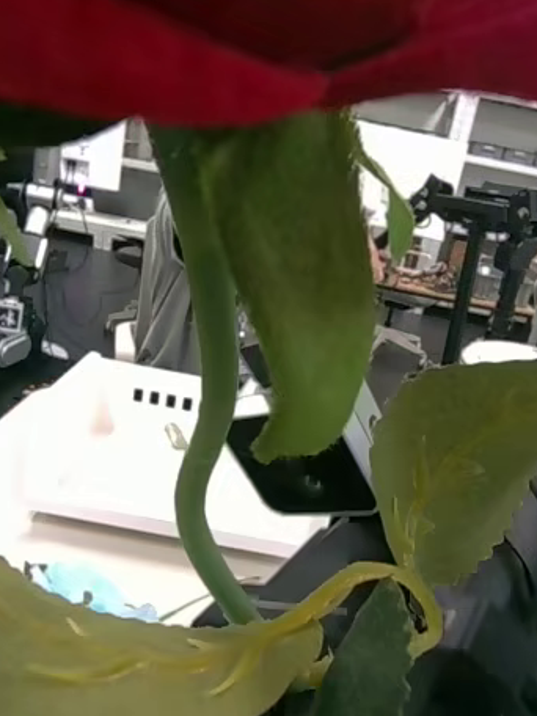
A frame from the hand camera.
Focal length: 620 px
<question>Work out how far the spot at pixel column 71, row 250 is from the camera's viewpoint. Round it.</question>
<answer>Roughly 5.2 m from the viewpoint.</answer>
<question>is the camera less than 2 m away from the spot at pixel column 409, row 324
Yes or no?</question>
<answer>No.</answer>
<question>In this picture, how far from the camera is the spot at pixel column 138, row 599? Round it.</question>
<answer>0.6 m or so.</answer>
<question>Using depth, how far is the spot at pixel column 71, row 250 from the spot at pixel column 146, row 528? Round it.</question>
<answer>~4.9 m</answer>
<question>Check whether the spot at pixel column 105, row 253 lies at a greater depth than the spot at pixel column 126, row 200. Yes or no?</question>
<answer>Yes.</answer>
